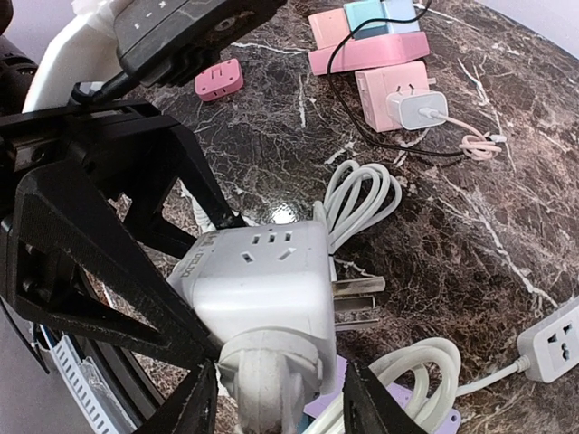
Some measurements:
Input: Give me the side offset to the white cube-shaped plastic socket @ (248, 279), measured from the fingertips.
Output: 1.0 centimeters to the left
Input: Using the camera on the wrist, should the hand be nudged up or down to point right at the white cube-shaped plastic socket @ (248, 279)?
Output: up
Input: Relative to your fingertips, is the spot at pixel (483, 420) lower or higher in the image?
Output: lower
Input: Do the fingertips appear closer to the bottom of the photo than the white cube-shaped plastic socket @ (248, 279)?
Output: yes
